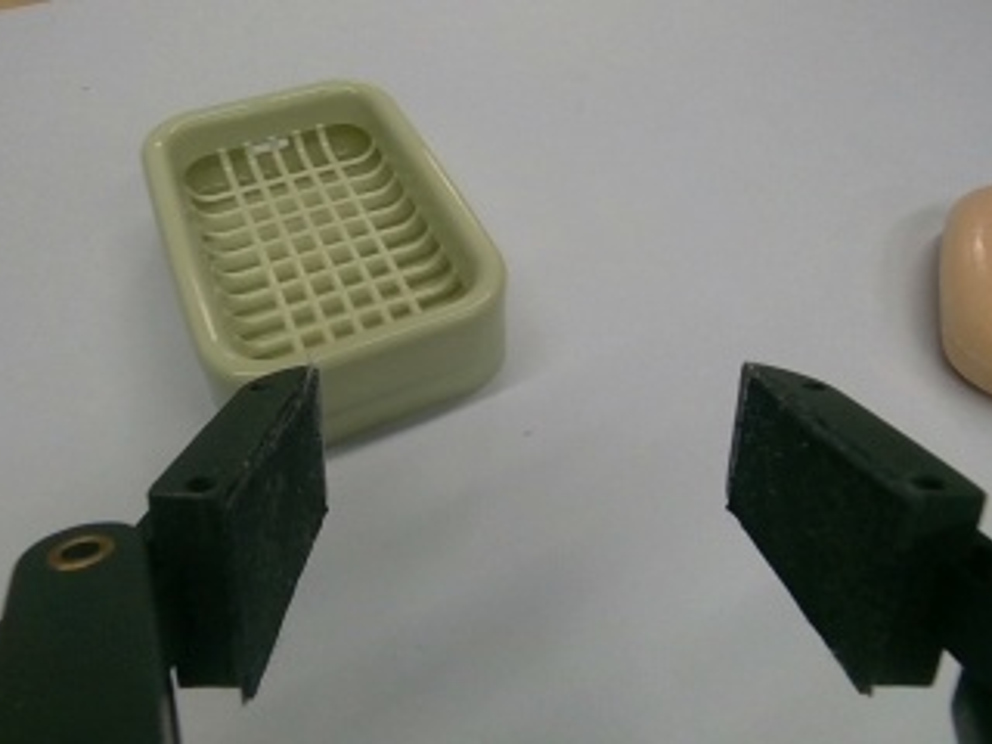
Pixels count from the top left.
the soap dish width = 3.2 in
the soap dish depth value = 8.3 in
